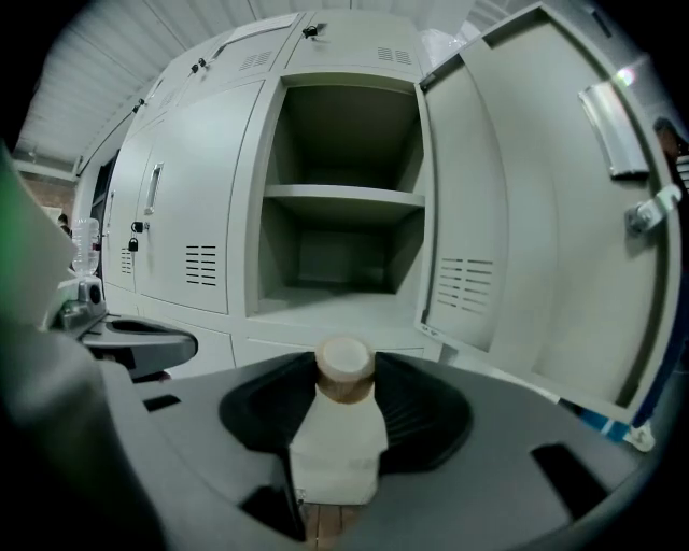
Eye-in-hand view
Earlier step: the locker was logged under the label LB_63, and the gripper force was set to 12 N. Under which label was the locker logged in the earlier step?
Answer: The locker was logged under the label LB_63.
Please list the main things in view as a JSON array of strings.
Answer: ["lockers", "open locker door", "interior shelf", "door handles", "padlocks", "ventilation slots", "object held in the gripper", "clear plastic bottle"]
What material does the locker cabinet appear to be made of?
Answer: The locker cabinet appears to be made of painted metal.
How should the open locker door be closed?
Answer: Swing it gently on its hinges.
Let me know whether the point at <254, 278> is farther from the camera than 10 cm. True or false?
Answer: true
